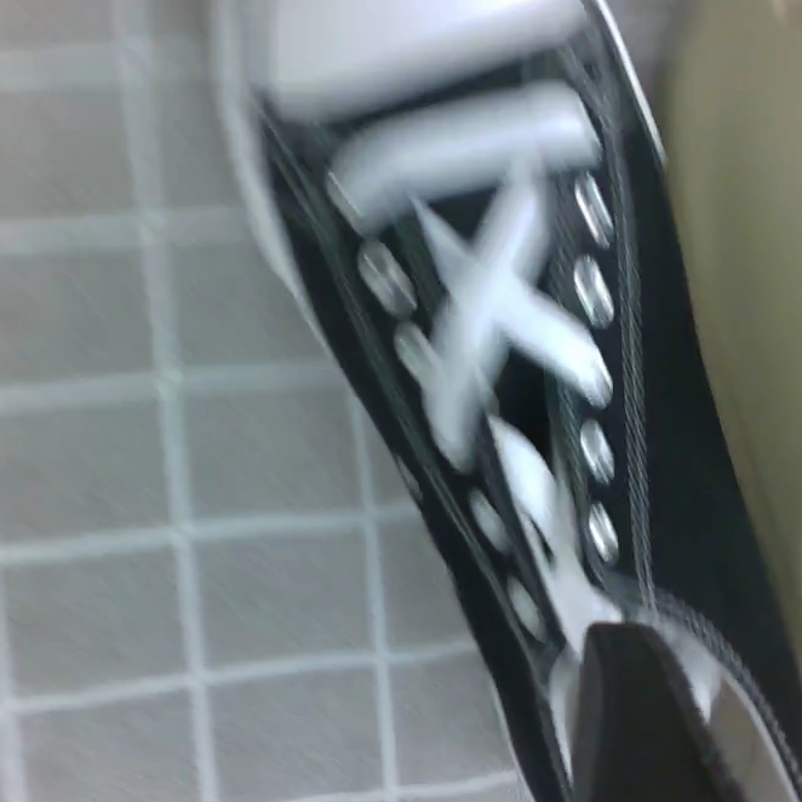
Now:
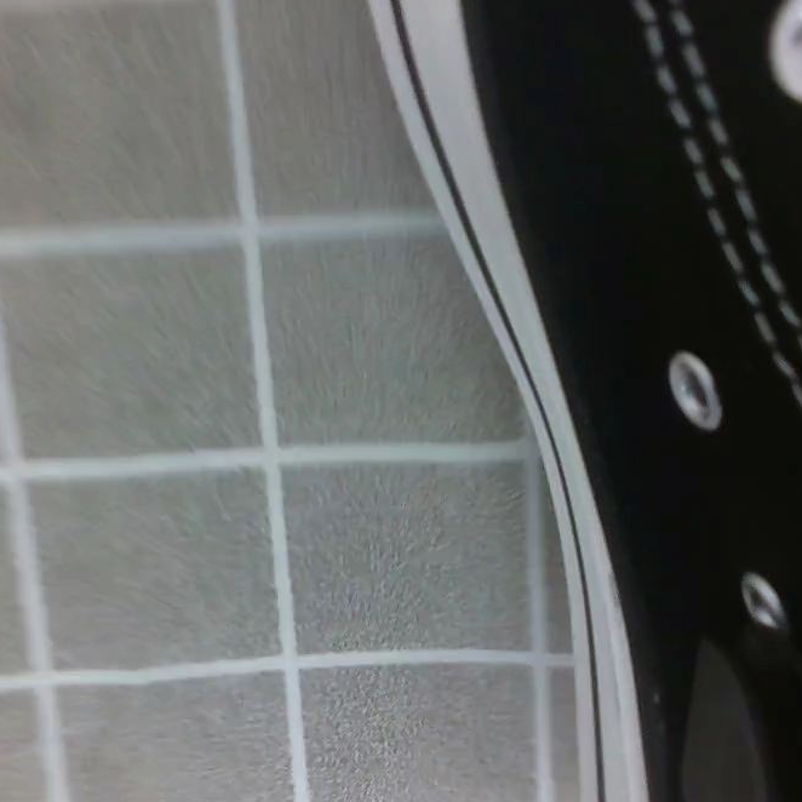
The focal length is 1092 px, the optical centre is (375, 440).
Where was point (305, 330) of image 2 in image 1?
[207, 444]
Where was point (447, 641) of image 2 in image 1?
[311, 657]
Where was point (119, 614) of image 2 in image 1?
[68, 656]
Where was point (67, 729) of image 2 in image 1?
[24, 746]
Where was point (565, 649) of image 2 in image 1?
[402, 649]
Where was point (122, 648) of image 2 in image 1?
[71, 681]
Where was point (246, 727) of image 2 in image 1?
[165, 731]
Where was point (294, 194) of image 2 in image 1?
[198, 351]
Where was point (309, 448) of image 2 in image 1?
[212, 526]
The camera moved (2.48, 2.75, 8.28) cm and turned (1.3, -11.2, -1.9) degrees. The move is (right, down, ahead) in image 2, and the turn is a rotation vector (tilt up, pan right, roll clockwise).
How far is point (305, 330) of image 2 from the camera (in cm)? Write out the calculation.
Match in image 1: (207, 444)
Lens distortion: small
Corrected for the turn = (207, 444) rotated by (-1.3, 11.2, 1.9) degrees = (421, 467)
Shift in y = 467 − 330 = 137 px
Pixels from centre = 467 − 440 = 27 px
Depth = (focal length × move down − pixels from centre × move ahead) / shift = (1092 × 2.75 − 27 × 8.28) / 137 = (3003 − 223.56) / 137 = 2779.44 / 137 = 20.3 cm
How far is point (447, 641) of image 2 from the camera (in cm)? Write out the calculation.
Match in image 1: (311, 657)
Lens distortion: small
Corrected for the turn = (311, 657) rotated by (-1.3, 11.2, 1.9) degrees = (518, 686)
Shift in x = 518 − 447 = 71 px
Pixels from centre = 518 − 375 = 143 px
Depth = (focal length × move right − pixels from centre × move ahead) / shift = (1092 × 2.48 − 143 × 8.28) / 71 = (2708.16 − 1184.04) / 71 = 1524.12 / 71 = 21.5 cm
